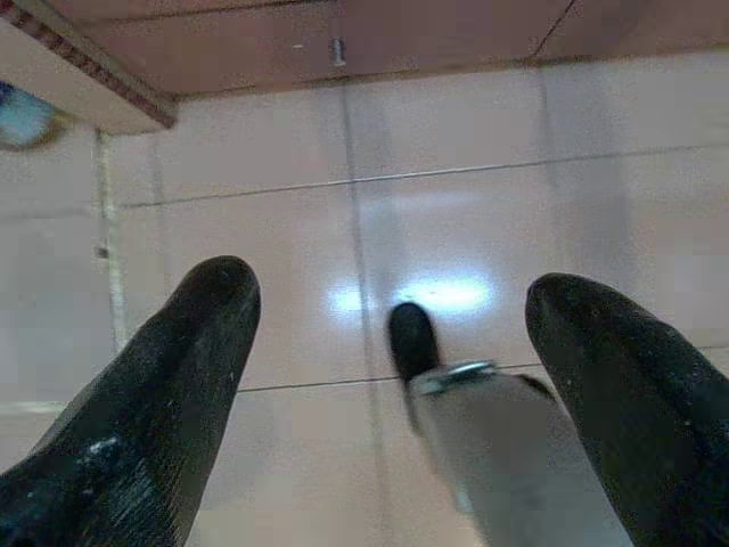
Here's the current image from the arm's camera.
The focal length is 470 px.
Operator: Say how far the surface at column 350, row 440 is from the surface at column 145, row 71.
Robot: 22.0 inches
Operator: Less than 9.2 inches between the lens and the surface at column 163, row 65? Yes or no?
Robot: no
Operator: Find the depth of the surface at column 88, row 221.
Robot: 26.4 inches
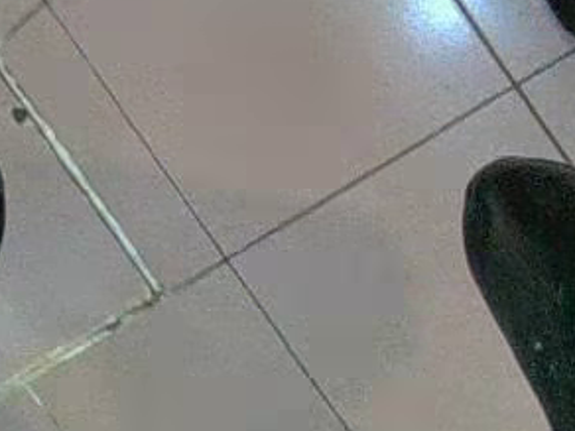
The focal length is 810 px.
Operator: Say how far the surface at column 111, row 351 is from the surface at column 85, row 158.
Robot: 7.8 inches
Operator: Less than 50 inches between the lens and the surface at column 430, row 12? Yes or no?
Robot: yes
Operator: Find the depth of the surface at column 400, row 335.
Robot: 27.8 inches
